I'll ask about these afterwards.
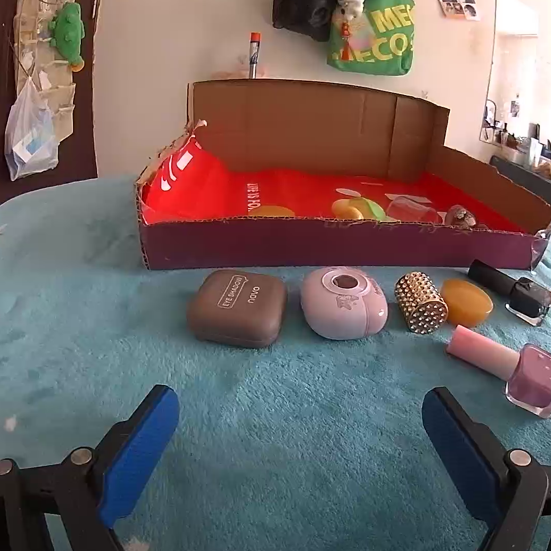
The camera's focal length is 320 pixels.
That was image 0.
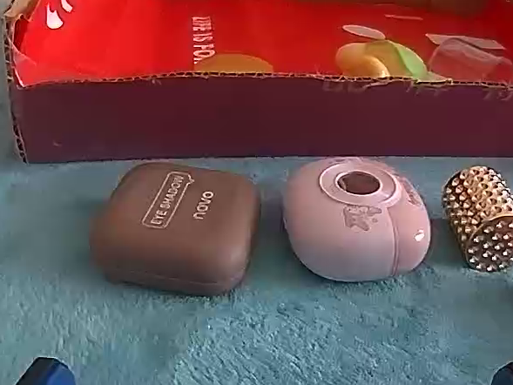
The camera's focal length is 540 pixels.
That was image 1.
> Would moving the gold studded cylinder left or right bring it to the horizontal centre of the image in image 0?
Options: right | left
left
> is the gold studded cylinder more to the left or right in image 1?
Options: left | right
right
